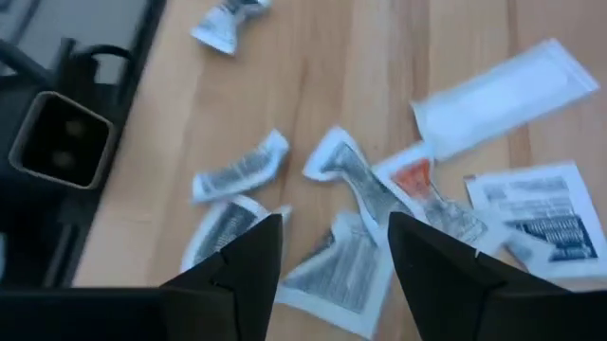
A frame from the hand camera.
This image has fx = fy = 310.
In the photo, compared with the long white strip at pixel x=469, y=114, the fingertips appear lower.
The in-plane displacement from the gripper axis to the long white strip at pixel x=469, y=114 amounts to 7 cm to the right and 3 cm up.
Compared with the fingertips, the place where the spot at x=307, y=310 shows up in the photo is lower.
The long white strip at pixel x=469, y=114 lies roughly 10 cm from the fingertips.
